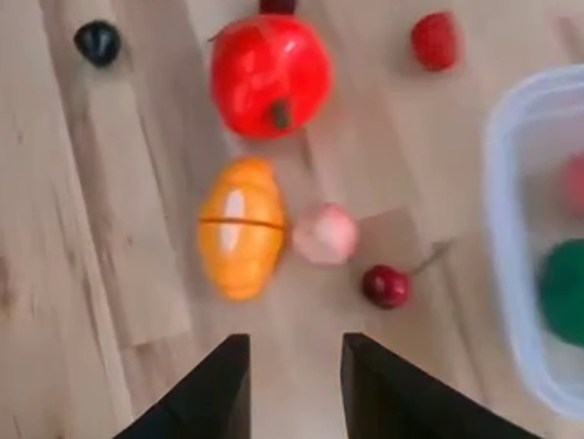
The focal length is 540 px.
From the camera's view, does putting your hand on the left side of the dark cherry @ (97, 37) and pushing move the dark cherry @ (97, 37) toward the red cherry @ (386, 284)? yes
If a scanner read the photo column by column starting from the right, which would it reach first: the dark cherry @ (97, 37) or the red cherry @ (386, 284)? the red cherry
